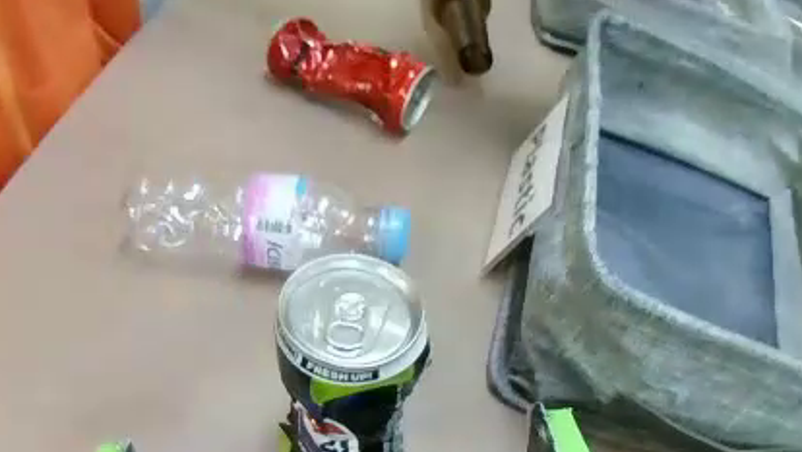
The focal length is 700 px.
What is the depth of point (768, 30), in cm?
50.6
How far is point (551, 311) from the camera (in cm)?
33.3
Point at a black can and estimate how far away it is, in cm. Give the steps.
Location: (349, 412)
Edge pixels: (285, 389), (417, 383)
Apparent size = √((417 − 285)² + (389 − 383)²) = 132 px
Actual size ≈ 4.9 cm
Distance from the camera = focal length × actual size / apparent size = 700 × 4.9 / 132 = 26.0 cm
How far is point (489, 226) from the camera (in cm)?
45.6
